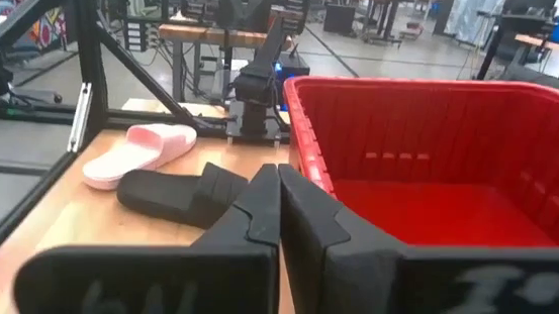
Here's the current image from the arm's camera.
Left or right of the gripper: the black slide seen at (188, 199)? I'm going with left.
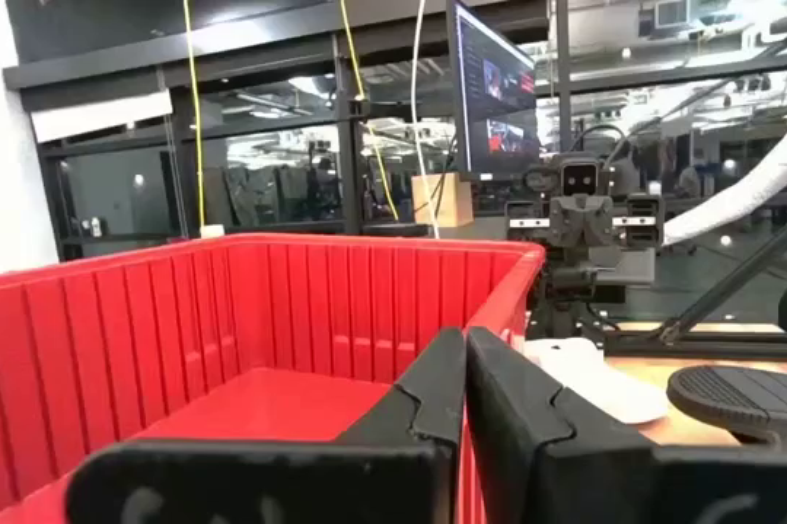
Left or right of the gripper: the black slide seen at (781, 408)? I'm going with right.
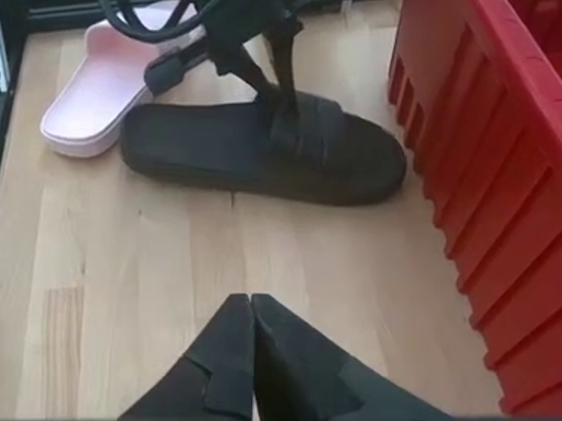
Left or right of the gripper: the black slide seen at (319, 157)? I'm going with right.
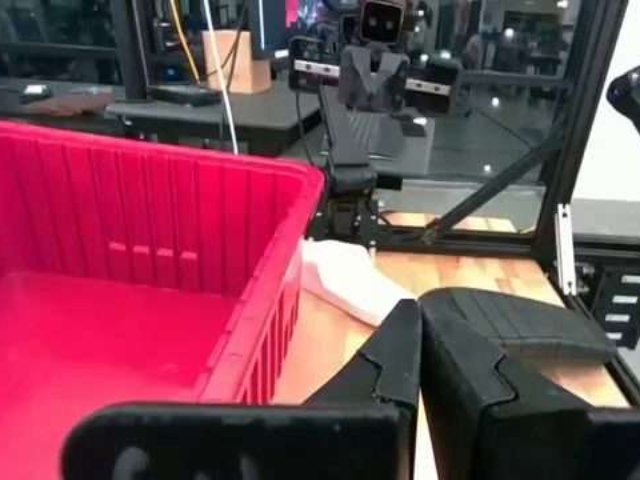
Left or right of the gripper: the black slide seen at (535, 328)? I'm going with right.
